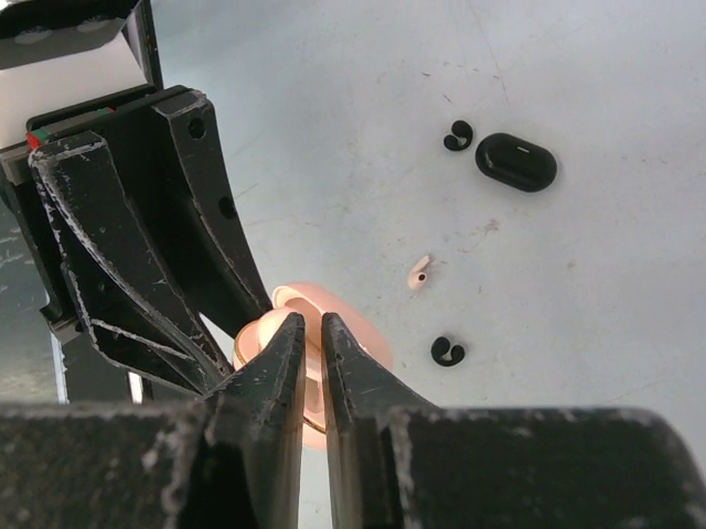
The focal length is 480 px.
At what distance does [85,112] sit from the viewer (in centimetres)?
15.7

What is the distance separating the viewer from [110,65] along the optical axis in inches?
6.28

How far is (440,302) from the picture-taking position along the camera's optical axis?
16.13 inches

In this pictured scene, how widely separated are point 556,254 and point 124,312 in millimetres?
348

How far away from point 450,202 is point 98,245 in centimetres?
32.4

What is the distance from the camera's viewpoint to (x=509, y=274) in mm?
411

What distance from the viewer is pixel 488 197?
1.383 ft

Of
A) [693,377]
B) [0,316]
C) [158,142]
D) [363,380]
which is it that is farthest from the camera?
[0,316]

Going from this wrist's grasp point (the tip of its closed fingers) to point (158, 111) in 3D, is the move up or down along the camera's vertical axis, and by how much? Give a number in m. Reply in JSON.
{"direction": "up", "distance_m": 0.072}

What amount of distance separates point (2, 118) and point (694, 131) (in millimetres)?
493

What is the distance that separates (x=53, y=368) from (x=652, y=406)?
0.510 m

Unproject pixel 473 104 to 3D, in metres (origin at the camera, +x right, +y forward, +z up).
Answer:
(0.107, 0.435, 0.144)

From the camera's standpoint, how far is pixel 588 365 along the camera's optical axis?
1.305 ft

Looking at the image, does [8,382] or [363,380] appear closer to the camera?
[363,380]

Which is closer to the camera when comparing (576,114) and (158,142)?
(158,142)

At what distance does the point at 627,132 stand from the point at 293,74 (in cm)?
29.9

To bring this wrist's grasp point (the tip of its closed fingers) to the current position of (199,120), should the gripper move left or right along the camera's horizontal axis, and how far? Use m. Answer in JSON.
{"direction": "left", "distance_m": 0.043}

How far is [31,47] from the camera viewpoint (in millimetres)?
131

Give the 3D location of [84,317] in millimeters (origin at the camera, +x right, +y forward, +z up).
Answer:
(-107, 181, -21)

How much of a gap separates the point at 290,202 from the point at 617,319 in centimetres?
29.0

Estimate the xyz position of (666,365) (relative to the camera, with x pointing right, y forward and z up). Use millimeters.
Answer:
(248, 396, -80)

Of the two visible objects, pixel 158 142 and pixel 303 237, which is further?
pixel 303 237

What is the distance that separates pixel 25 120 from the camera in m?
0.145

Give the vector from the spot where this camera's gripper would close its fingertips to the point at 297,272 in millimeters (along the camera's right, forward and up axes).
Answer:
(-37, 270, 11)

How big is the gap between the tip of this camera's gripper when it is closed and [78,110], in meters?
0.108

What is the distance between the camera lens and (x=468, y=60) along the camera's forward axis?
0.441 meters

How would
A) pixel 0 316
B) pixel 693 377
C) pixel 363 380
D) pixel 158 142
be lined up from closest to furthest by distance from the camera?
1. pixel 363 380
2. pixel 158 142
3. pixel 693 377
4. pixel 0 316
